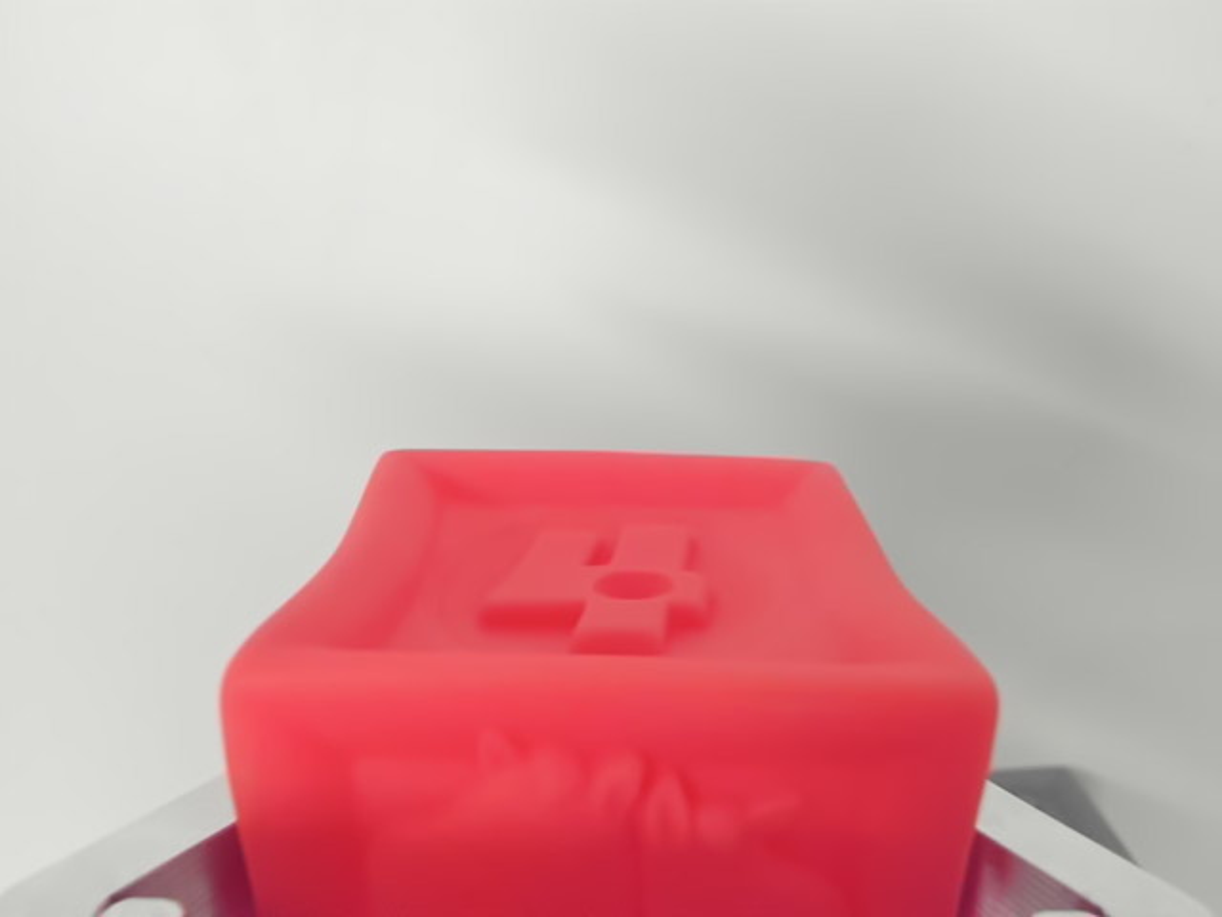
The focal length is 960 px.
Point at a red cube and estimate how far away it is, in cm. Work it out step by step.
Pixel: (569, 682)
Edges: (226, 684), (991, 684)
Size in the image = 991 - 226 = 765 px
True size: about 5.6 cm
Depth = focal length * true size / size in the image = 960 * 5.6 / 765 = 7.0 cm
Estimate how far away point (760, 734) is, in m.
0.070
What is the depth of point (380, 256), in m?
0.246
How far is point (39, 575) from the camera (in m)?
0.270
